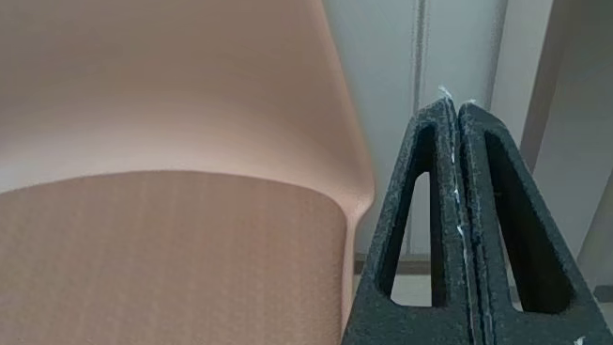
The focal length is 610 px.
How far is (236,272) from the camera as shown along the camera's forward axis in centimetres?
50.4

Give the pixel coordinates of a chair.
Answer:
(63, 76)

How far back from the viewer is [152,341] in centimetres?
46.9

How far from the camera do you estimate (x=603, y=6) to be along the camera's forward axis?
59.5 centimetres

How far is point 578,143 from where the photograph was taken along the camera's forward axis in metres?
0.748

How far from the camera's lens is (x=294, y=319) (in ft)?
1.563

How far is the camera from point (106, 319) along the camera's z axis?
484 mm

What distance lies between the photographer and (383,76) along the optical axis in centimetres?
70.0

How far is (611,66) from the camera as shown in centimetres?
65.5
